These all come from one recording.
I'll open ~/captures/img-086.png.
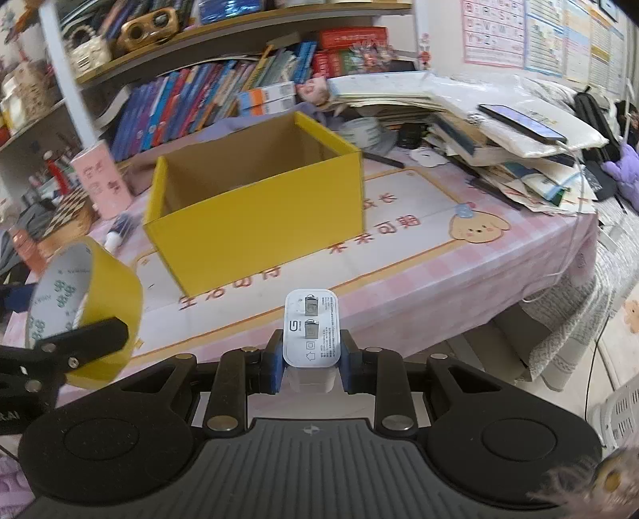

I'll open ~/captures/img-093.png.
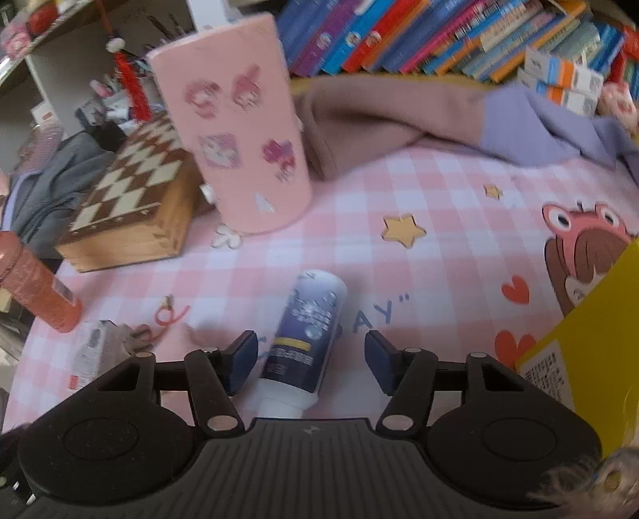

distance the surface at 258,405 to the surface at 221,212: 6 inches
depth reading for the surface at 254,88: 6 inches
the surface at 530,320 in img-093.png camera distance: 6 inches
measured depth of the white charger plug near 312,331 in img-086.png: 5 inches
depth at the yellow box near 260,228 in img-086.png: 13 inches
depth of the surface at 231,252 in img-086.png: 13 inches
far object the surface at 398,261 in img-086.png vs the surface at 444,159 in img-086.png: The surface at 444,159 in img-086.png
